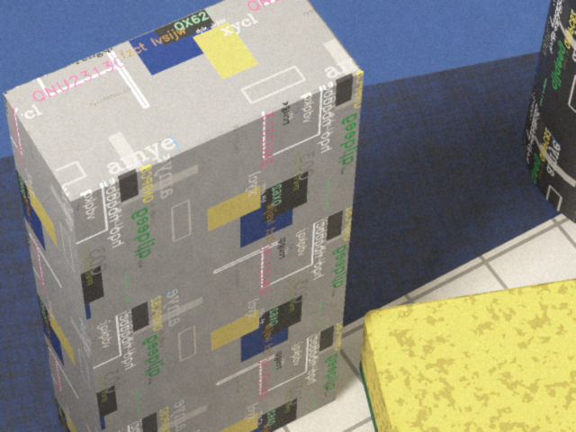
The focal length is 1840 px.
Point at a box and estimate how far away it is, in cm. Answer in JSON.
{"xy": [193, 220], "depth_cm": 50.0}
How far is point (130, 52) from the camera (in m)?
0.491
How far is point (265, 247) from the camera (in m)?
0.532
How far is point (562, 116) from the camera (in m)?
0.641
